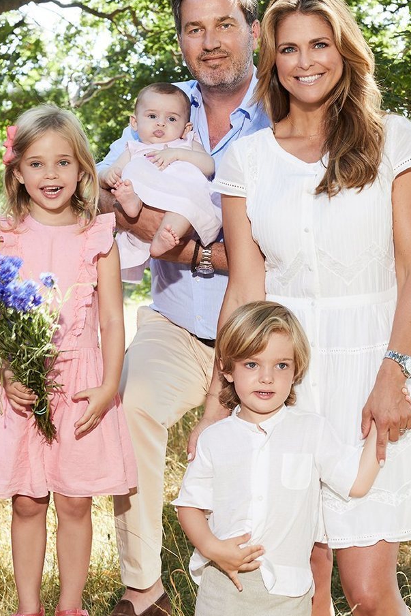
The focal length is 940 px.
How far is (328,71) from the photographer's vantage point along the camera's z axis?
9.77ft

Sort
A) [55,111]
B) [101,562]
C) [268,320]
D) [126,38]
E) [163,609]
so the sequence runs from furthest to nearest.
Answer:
[126,38] → [101,562] → [163,609] → [55,111] → [268,320]

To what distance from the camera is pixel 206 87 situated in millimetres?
4179

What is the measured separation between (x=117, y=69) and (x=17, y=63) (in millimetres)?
3411

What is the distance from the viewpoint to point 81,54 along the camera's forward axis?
16.9m

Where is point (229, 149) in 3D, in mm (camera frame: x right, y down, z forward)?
(81, -528, 3177)

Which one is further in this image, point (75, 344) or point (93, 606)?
point (93, 606)

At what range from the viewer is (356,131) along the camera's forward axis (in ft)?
9.62

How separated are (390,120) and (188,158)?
3.78 ft

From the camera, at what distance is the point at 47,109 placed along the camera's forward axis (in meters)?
3.39

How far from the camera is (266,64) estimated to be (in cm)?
309

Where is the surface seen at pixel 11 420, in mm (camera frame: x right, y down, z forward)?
(-676, 394, 3298)

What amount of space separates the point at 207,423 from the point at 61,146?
111cm

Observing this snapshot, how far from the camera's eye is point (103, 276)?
135 inches

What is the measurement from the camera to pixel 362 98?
9.84 feet

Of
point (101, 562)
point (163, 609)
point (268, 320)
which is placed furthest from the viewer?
point (101, 562)

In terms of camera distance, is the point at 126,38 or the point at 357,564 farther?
the point at 126,38

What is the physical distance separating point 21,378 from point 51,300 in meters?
0.33

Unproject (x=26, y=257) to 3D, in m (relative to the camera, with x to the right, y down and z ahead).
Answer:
(-0.64, -0.18, 3.40)

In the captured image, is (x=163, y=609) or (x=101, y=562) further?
(x=101, y=562)

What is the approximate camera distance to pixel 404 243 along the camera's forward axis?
2925 mm

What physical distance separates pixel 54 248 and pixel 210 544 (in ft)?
4.04

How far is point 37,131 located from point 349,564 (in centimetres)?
180
